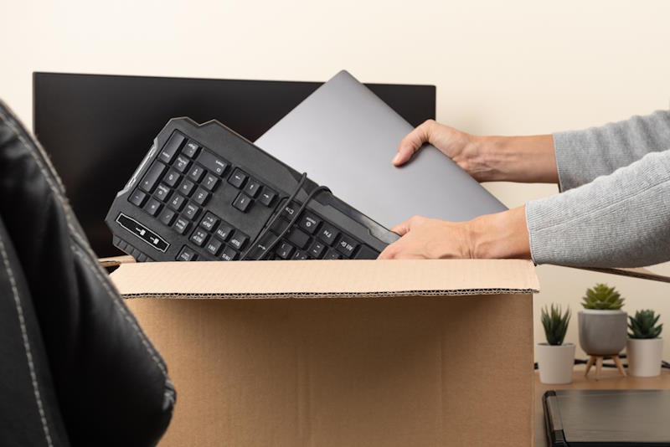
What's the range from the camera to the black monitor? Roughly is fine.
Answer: 1.7 meters.
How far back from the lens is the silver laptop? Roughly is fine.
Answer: 1.5 meters.
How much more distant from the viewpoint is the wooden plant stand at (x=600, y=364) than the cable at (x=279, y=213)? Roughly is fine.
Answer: 0.6 meters.
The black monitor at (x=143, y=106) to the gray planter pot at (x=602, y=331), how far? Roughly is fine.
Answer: 0.9 meters.
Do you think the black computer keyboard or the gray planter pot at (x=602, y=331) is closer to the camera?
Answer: The black computer keyboard.
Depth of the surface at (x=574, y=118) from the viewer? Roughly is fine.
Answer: 2.0 meters.
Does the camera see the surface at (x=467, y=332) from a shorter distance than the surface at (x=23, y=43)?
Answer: Yep.
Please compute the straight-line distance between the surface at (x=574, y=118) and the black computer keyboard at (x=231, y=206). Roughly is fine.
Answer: 0.9 meters.
